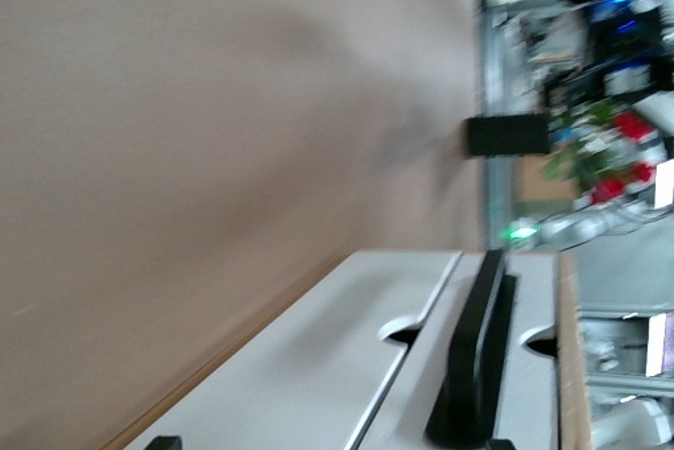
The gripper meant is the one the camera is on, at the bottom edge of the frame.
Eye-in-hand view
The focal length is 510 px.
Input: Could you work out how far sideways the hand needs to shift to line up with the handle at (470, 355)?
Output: Right 5.4 centimetres
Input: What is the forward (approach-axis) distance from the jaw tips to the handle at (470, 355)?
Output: 5.6 centimetres
